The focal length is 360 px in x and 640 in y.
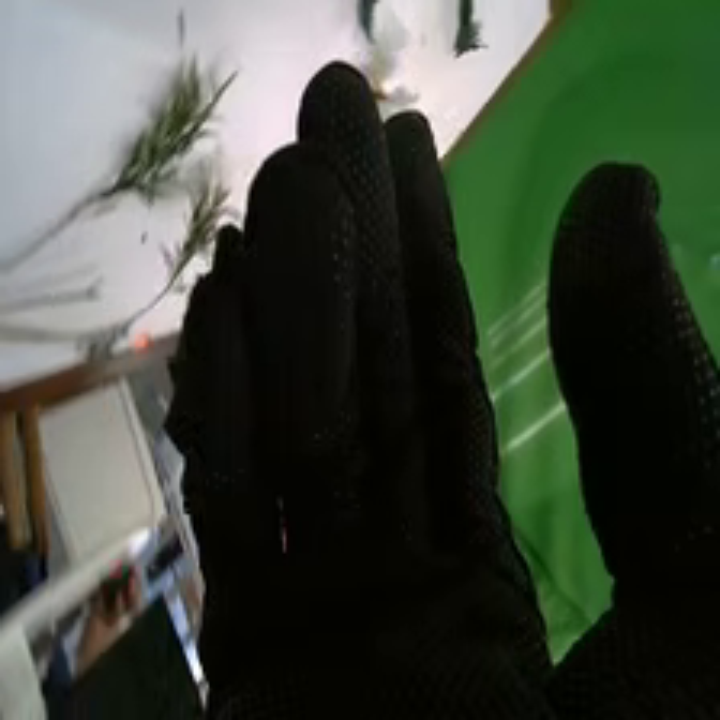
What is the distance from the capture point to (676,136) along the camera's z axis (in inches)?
40.56

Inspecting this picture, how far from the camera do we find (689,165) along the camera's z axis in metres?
1.017

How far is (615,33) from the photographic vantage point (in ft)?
3.571

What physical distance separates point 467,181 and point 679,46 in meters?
0.611

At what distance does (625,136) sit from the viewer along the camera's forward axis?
1.111 m

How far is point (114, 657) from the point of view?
2.630 feet

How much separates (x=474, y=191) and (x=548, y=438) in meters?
0.584

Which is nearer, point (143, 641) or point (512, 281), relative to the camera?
point (143, 641)

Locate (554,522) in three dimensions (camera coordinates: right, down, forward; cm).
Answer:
(71.4, 34.7, 135.0)

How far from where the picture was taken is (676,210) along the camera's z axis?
1.039m

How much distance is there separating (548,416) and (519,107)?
24.76 inches

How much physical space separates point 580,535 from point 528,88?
914mm

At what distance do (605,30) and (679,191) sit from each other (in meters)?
0.344

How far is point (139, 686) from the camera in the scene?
0.813m

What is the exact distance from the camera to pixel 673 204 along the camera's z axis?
1.042m

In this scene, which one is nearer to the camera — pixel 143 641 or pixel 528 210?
pixel 143 641

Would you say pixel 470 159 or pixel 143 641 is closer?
pixel 143 641

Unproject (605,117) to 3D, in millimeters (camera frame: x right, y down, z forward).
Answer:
(767, -428, 1139)

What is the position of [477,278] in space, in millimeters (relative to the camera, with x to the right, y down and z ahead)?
(429, -169, 1370)

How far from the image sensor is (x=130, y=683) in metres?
0.801

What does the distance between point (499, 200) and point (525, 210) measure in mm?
90
